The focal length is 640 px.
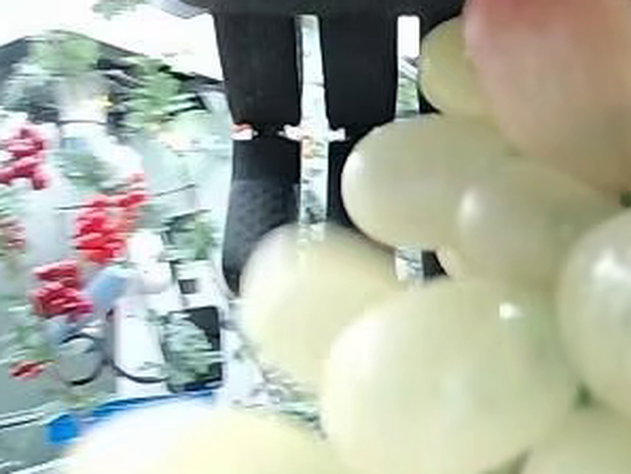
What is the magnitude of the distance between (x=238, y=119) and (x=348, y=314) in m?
0.06

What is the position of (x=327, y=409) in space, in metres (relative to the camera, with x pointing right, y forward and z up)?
(0.002, 0.077, -0.020)

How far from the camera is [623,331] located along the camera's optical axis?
0.203 feet

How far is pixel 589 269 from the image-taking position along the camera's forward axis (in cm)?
6.6

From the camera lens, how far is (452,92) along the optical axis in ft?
0.29

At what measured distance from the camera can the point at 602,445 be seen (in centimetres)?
6.4

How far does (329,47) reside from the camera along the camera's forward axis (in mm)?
114

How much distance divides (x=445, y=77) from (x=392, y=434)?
0.05 m

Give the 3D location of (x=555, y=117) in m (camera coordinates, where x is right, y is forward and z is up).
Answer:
(0.027, 0.070, 0.014)

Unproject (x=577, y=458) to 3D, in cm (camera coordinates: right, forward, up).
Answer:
(2.7, 6.4, -2.3)

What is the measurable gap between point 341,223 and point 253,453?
0.191 ft

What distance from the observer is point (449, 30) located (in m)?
0.09

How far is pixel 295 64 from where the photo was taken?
12.6 cm

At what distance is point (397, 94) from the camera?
129 mm

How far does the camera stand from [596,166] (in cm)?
7.1
